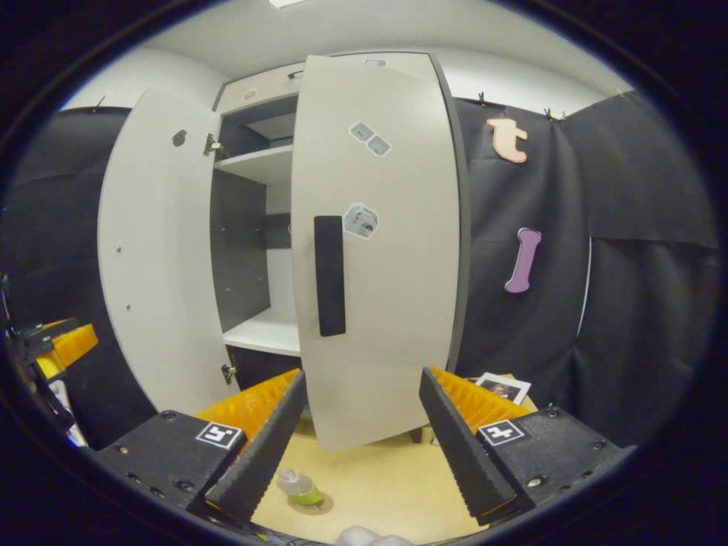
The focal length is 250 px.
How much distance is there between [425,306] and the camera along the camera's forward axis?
36.8cm

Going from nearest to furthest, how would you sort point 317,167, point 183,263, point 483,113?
point 317,167, point 183,263, point 483,113

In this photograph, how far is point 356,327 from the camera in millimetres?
332

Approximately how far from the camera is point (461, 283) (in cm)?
37.9

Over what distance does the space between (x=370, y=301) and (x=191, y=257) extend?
367 millimetres

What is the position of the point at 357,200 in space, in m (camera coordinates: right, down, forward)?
(-0.008, -0.107, 0.302)

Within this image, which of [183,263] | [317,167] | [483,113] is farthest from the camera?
[483,113]

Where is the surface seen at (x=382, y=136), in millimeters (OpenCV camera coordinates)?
(29, -225, 300)

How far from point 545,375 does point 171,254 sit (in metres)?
1.505

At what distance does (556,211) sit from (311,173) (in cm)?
103.6

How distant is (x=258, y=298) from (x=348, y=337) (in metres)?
0.470

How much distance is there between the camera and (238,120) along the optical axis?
1.434ft

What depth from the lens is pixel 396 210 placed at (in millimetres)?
326

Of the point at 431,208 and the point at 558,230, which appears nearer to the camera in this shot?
the point at 431,208

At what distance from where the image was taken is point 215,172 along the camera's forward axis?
435 millimetres

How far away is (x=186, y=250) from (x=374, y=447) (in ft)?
2.286

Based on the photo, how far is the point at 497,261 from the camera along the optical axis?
34.34 inches

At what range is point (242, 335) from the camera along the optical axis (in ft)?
1.709

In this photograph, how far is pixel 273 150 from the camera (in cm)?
41.9

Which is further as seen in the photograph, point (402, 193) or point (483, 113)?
point (483, 113)

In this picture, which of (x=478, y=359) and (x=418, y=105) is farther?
(x=478, y=359)

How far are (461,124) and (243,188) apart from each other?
928 millimetres

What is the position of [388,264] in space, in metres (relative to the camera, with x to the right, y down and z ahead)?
(0.034, -0.014, 0.334)
